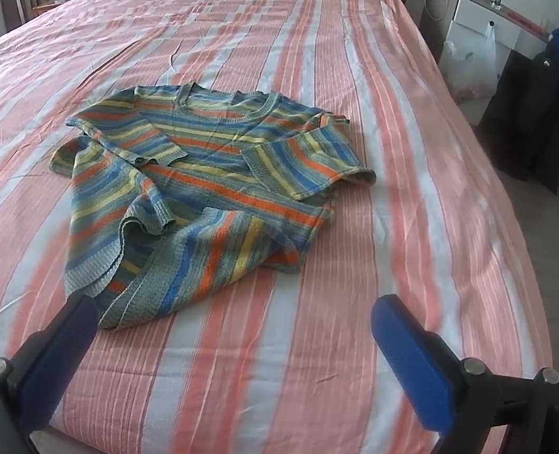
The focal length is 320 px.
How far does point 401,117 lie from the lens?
52.6 centimetres

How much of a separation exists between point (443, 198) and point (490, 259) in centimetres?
11.1

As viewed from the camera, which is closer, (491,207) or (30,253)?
(30,253)

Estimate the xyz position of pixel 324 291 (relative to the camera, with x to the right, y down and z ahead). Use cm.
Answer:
(4.7, 6.6, 32.4)

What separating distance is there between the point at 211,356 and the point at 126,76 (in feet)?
1.758

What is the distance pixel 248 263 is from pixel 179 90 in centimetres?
35.7

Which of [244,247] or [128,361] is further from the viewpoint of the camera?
[244,247]

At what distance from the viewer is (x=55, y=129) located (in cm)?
39.9

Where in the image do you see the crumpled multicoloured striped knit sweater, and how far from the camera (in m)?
(197, 179), 0.372 m

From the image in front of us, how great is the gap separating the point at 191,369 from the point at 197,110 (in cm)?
38.0

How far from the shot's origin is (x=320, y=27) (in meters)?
0.858

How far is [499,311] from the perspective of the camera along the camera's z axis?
1.030ft

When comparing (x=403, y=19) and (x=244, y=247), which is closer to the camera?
(x=244, y=247)

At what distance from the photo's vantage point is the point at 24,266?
0.266 meters

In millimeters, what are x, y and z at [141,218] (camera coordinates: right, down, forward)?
(-141, -7, 310)

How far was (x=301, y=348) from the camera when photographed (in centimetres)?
29.1

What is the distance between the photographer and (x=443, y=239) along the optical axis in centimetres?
37.6

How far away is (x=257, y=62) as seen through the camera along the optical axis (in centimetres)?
61.4
